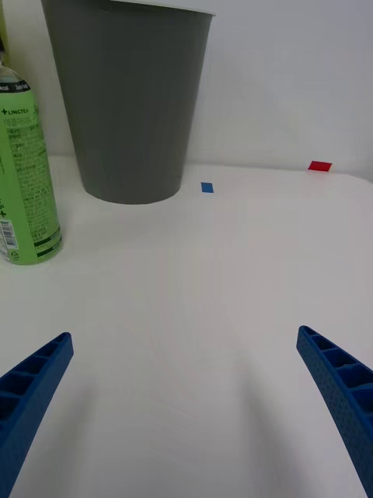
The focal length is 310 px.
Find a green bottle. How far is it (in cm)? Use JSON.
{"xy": [25, 171], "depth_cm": 26.1}
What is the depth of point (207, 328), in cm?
27.0
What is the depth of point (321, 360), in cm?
12.0
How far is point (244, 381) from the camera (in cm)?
23.2
